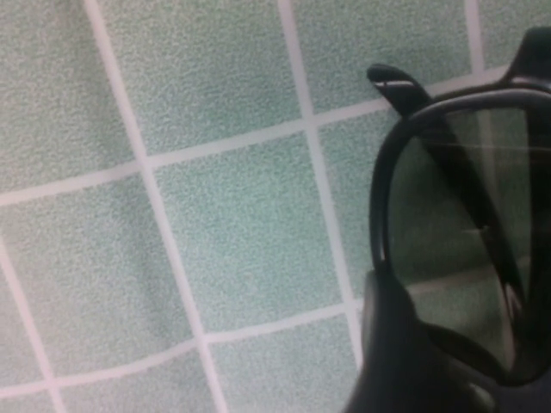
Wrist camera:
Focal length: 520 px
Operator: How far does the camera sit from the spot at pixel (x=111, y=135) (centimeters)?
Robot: 12
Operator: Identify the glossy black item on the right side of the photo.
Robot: It is a pair of sunglasses.
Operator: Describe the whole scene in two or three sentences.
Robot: A pair of black-framed sunglasses lies at the right side of the view, partly cut off by the edge of the photo. Beneath it is a pale green surface crossed by white lines that form a grid. A blurry dark shape covers part of the bottom right.
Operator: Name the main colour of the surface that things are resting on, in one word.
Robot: Green
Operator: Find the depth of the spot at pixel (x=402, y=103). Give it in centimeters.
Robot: 12
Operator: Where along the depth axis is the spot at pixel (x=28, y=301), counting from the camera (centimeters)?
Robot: 13
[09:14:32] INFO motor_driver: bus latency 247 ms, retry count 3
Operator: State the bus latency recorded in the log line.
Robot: 247 ms
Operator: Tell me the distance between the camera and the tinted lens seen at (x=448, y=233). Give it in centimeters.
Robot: 13
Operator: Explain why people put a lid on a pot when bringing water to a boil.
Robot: A lid traps heat and steam, so the water boils faster.
